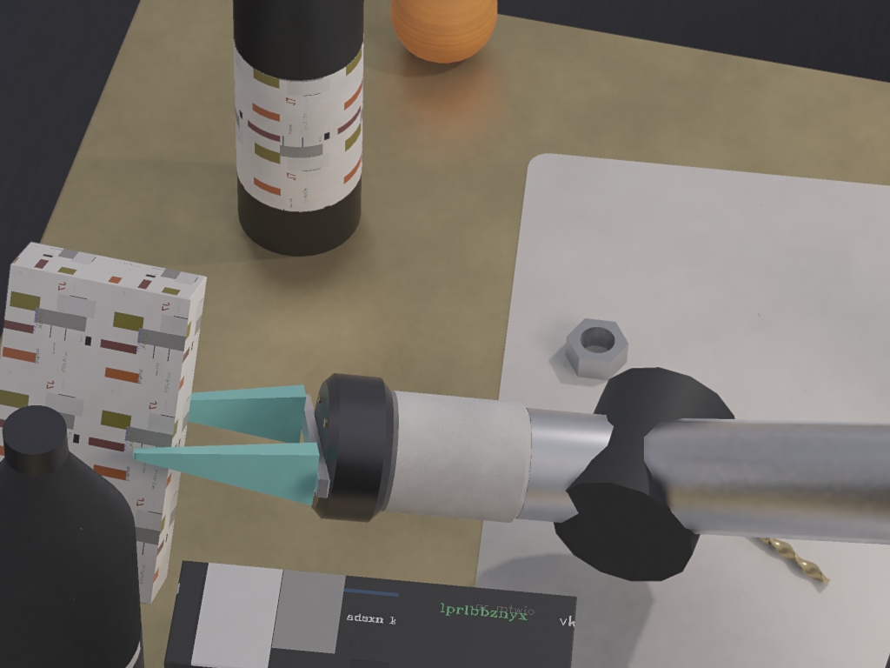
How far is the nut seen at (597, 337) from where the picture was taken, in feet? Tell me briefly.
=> The depth is 6.8 ft.
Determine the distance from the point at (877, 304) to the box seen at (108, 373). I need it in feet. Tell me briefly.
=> Roughly 1.7 ft in a straight line.
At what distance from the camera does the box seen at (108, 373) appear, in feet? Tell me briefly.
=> 6.0 ft, roughly.
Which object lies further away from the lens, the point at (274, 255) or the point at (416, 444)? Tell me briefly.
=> The point at (274, 255) is further away.
